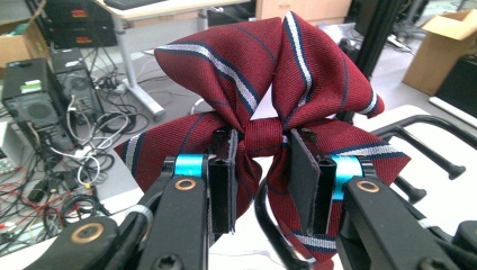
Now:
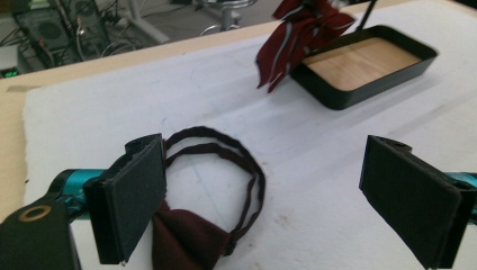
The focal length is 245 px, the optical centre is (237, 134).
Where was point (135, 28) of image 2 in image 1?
[131, 95]
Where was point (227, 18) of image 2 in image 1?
hidden
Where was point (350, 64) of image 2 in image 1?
out of view
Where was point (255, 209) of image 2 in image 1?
out of view
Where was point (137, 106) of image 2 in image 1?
out of view
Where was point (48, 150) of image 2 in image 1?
out of view
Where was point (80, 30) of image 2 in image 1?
[71, 107]
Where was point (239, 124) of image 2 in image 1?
out of view
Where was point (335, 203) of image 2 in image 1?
out of view
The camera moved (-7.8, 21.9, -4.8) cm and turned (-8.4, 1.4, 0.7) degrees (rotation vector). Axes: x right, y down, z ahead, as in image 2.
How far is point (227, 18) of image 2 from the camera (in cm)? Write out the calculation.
In image 1: hidden, so can't triangulate
Depth by eye ~ 128.4 cm
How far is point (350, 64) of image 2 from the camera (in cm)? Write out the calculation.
In image 1: out of view, so can't triangulate
Depth by eye ~ 33.7 cm
